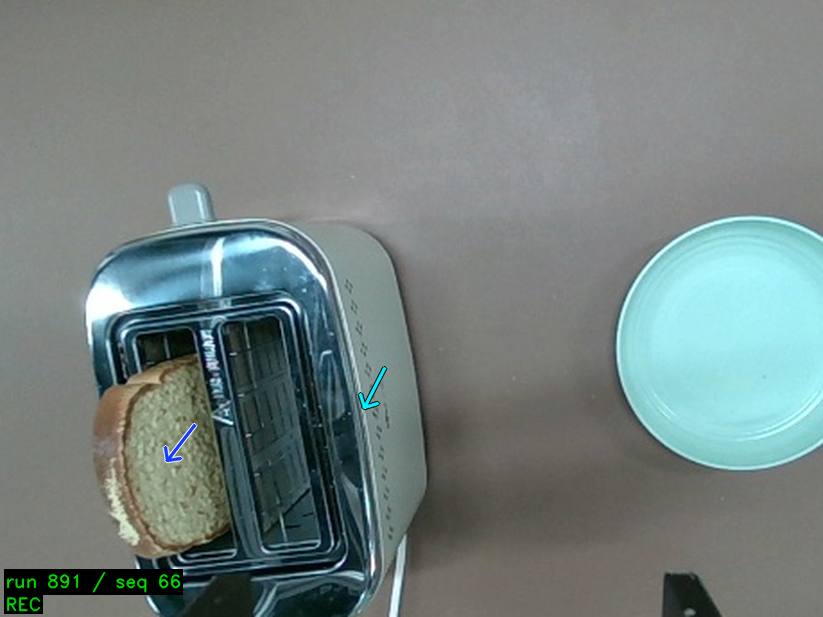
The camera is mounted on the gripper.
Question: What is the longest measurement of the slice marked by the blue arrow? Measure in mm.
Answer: 102 mm

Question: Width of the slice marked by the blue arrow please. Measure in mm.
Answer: 72 mm

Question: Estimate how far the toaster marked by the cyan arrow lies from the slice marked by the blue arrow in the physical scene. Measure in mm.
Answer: 112 mm

